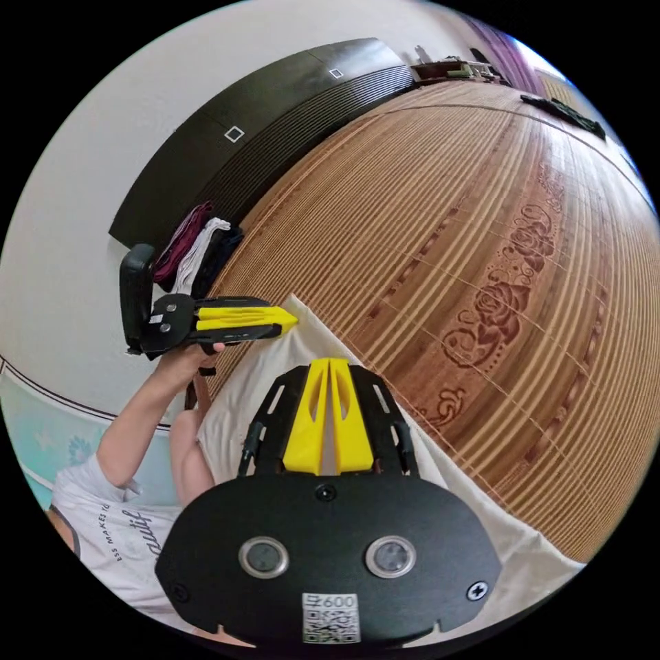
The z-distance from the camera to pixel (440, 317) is 30.8 cm.
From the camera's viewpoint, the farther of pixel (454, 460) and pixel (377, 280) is pixel (377, 280).
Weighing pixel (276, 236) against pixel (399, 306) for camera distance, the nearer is pixel (399, 306).
